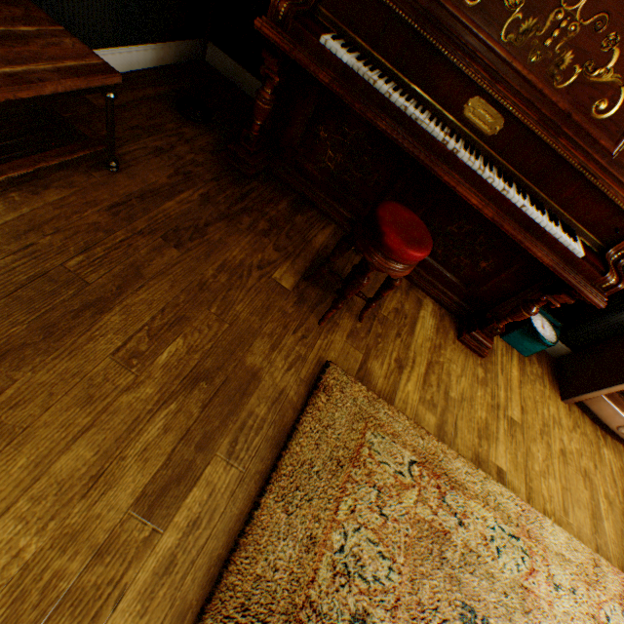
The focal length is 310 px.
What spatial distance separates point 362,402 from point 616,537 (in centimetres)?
223

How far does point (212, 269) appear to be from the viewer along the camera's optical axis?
5.97ft

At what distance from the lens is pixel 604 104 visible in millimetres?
1537

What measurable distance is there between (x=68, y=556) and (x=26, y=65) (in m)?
1.81

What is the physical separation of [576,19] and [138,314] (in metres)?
2.44

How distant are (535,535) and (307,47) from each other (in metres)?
3.06

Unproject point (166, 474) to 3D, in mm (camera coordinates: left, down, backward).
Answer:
(577, 643, -1235)

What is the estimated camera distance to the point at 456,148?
168 cm

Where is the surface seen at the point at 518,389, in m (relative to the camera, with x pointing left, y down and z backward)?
(-1.72, 0.64, -2.60)

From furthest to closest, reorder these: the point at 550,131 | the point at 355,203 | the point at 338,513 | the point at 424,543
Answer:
the point at 355,203 → the point at 550,131 → the point at 424,543 → the point at 338,513

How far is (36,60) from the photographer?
1269mm

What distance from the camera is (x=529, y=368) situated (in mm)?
2846

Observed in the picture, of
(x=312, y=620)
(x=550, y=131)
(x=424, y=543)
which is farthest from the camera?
(x=550, y=131)

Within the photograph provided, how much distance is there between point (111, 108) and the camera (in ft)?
5.12

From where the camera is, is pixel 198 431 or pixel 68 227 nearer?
pixel 198 431

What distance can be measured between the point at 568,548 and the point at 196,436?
2.35 meters

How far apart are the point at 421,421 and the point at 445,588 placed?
2.58 ft

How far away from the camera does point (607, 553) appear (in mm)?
2113

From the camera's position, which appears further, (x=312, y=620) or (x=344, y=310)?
(x=344, y=310)

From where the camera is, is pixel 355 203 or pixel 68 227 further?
pixel 355 203

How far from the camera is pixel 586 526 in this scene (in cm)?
215

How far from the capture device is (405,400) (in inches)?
78.1

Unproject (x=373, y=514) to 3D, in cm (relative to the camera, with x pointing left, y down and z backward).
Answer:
(-30, 97, -149)
